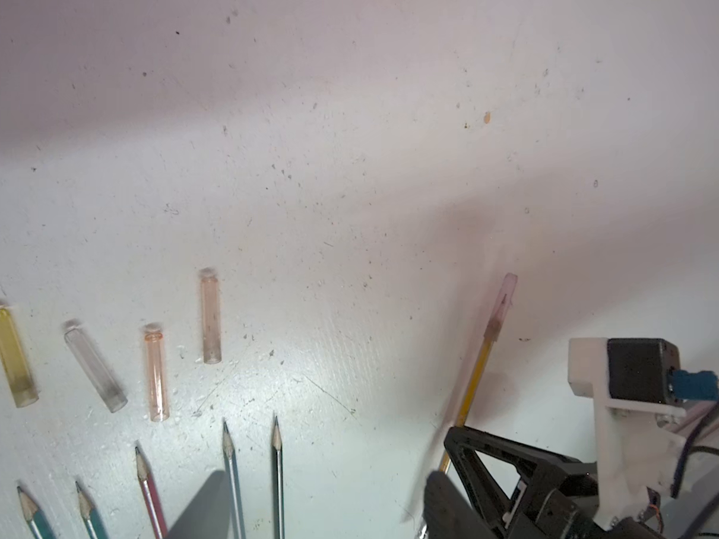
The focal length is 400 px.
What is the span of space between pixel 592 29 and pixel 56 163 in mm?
385

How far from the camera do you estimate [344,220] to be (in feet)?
0.849

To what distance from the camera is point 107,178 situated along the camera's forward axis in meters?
0.197

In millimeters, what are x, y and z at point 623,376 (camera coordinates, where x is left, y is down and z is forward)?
(-143, 55, 231)

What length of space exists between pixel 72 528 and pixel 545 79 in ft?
1.379

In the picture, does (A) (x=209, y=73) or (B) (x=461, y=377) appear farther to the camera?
(B) (x=461, y=377)

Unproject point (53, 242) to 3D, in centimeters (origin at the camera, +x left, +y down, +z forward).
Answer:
(15.6, -1.3, 19.0)

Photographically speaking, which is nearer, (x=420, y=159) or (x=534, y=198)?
(x=420, y=159)

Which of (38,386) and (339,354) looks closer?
(38,386)

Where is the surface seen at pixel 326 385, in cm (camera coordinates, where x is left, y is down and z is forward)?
(2.3, 7.4, 26.9)

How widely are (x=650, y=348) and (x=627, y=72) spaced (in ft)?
0.791

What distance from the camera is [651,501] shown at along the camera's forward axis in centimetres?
23.4

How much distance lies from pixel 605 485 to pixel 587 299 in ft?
0.602

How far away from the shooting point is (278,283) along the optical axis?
0.804ft

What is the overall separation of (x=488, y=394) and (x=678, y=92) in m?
0.310

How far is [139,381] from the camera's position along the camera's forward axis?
217mm

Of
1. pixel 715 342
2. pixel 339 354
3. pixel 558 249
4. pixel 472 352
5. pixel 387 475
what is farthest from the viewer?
pixel 715 342

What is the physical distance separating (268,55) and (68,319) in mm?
174

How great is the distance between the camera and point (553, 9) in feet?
1.019

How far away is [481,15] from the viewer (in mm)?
284

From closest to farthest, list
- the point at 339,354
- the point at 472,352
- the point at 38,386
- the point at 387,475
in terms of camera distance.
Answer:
the point at 38,386 → the point at 339,354 → the point at 387,475 → the point at 472,352

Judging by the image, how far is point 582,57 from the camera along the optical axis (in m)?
0.330

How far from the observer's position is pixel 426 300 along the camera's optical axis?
0.296 meters
